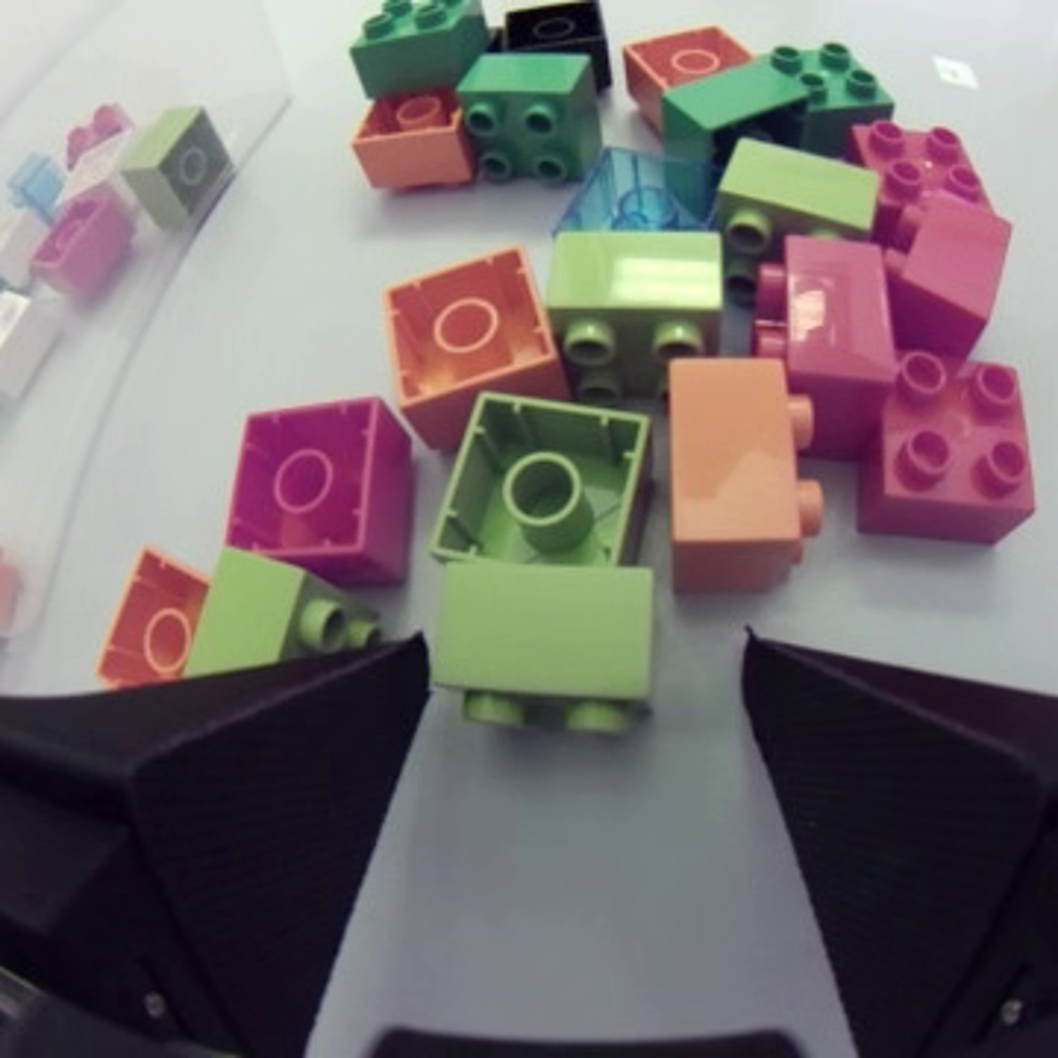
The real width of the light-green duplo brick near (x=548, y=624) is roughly 2 centimetres.
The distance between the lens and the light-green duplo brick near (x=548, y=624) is 9 centimetres.
